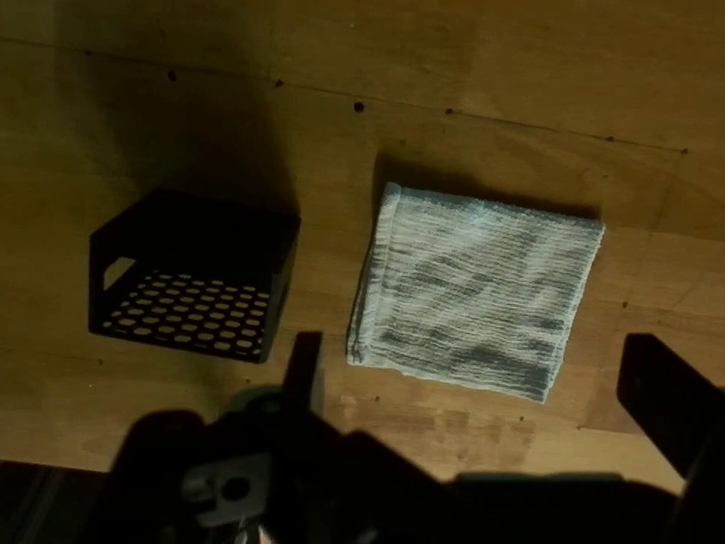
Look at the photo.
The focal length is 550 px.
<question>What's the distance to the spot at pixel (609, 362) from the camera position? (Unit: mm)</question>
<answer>around 579 mm</answer>
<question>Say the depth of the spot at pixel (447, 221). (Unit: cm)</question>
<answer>around 50.0 cm</answer>
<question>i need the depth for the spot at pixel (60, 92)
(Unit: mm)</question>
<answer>around 478 mm</answer>
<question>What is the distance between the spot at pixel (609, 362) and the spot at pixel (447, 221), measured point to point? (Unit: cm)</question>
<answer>around 24.4 cm</answer>
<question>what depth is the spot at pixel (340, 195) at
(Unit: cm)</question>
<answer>around 51.0 cm</answer>
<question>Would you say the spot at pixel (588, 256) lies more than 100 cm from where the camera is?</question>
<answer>no</answer>
